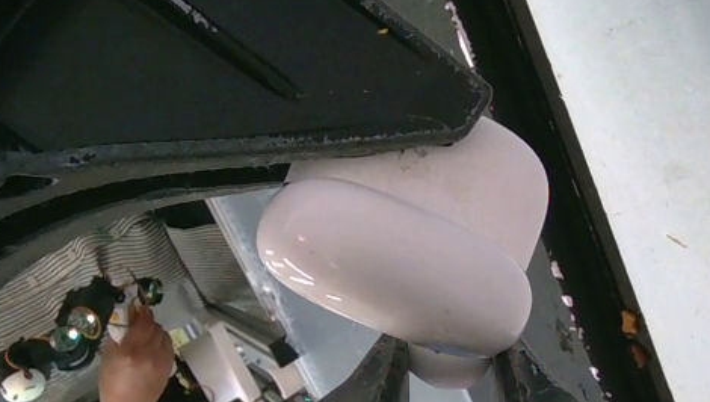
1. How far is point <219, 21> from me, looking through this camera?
4.7 inches
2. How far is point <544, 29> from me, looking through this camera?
7.6 inches
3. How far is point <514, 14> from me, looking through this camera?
8.1 inches
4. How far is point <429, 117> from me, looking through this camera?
4.8 inches
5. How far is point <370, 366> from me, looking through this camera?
4.5 inches
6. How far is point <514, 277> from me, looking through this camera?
4.5 inches
